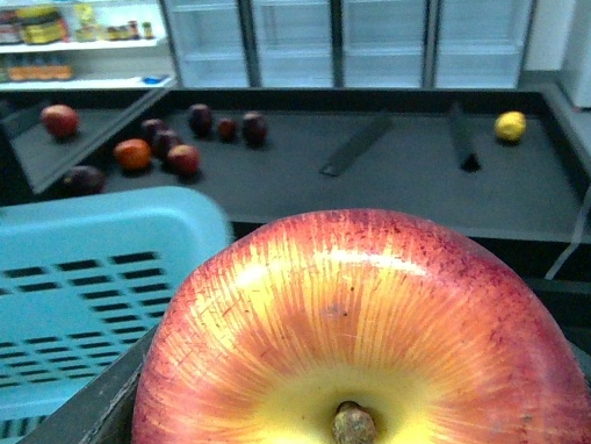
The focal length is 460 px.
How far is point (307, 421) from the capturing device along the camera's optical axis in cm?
6.4

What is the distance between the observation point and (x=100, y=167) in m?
1.202

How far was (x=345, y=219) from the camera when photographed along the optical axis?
0.071 m

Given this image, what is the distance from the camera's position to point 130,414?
7.1 centimetres

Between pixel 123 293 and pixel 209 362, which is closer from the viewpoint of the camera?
pixel 209 362

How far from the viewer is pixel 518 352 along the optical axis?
60 mm

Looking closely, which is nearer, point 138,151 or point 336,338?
point 336,338

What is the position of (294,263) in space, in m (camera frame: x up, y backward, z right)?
(-0.006, -0.065, 0.000)

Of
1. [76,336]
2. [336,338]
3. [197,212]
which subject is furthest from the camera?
[76,336]

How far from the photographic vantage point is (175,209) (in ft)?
0.852

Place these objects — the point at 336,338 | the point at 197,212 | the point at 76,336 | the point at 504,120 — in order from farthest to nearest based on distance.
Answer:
the point at 504,120 > the point at 76,336 > the point at 197,212 > the point at 336,338

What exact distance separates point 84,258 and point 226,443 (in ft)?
0.778

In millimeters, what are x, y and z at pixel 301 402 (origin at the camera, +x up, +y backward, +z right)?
(-25, -64, 1)

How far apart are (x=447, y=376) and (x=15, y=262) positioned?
0.276 metres

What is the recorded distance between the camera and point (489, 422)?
0.058 metres

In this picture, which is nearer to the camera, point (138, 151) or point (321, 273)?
point (321, 273)

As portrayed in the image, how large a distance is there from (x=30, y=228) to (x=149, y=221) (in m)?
0.065

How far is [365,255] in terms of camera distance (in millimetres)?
64

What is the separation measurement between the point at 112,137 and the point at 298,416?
4.270 ft

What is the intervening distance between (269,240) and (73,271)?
246 mm

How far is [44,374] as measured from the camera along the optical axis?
34.6 centimetres

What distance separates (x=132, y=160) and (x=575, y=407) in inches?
48.53

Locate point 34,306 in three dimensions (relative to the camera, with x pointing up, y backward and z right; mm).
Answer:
(-54, -296, -165)
